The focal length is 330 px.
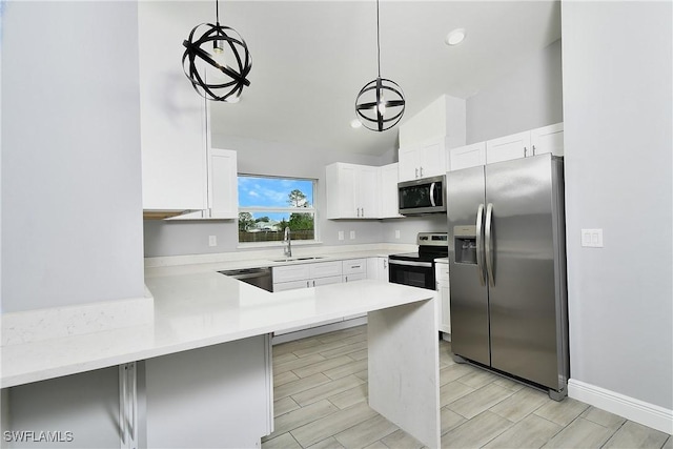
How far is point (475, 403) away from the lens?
223 centimetres

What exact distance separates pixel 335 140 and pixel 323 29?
6.06ft

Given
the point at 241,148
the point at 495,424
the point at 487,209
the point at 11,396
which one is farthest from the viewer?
the point at 241,148

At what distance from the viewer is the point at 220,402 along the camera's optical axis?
1538mm

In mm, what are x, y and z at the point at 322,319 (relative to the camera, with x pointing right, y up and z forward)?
(-56, -376, 1308)

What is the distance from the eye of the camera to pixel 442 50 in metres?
3.05

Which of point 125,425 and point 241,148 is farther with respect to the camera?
point 241,148

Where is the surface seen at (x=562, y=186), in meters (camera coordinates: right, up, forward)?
(1.65, 0.28, 2.41)

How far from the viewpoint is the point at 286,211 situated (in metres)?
4.38

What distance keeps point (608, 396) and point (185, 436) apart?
2513 mm

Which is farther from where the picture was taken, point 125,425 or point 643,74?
point 643,74

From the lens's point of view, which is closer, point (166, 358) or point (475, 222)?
point (166, 358)

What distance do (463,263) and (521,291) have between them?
0.52 metres

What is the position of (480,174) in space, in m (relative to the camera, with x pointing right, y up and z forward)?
(1.17, 0.41, 2.68)

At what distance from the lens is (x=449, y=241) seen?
2.95m

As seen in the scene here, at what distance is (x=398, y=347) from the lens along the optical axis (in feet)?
6.36

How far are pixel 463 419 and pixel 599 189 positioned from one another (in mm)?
1734

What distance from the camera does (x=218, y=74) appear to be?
192 centimetres

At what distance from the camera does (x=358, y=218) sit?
15.1 feet

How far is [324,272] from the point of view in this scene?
3.86 metres

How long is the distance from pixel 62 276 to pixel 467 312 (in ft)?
8.89

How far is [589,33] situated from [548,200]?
1154mm

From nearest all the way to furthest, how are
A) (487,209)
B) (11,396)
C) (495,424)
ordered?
(11,396) < (495,424) < (487,209)
